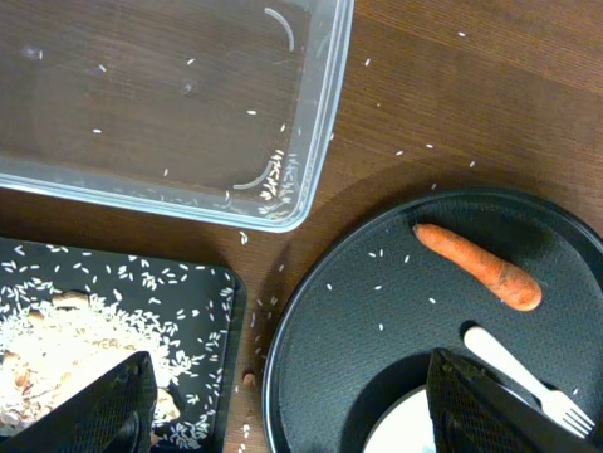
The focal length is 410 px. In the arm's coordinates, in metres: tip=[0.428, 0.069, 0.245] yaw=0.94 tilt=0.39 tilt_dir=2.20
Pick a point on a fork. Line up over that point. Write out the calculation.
Fork: at (560, 408)
Going straight down, the gripper lands at: (257, 240)
Error right in the image ≈ 0.296 m
Error up in the image ≈ -0.168 m
Image right, in the arm's axes = (cos(yaw), sin(yaw)) = (cos(0.94), sin(0.94)) = (0.590, 0.808)
Image up, in the arm's axes = (-sin(yaw), cos(yaw)) = (-0.808, 0.590)
Move = error right × image right + error up × image up = 0.296 × (0.590, 0.808) + (-0.168) × (-0.808, 0.590) = (0.310, 0.140) m
Target = tip + move = (0.428, 0.069) + (0.310, 0.140) = (0.738, 0.209) m
Length of the move = √(0.310² + 0.140²) = 0.340 m
Already lined up (within 0.02 m)? 0.340 ≥ 0.02, so no
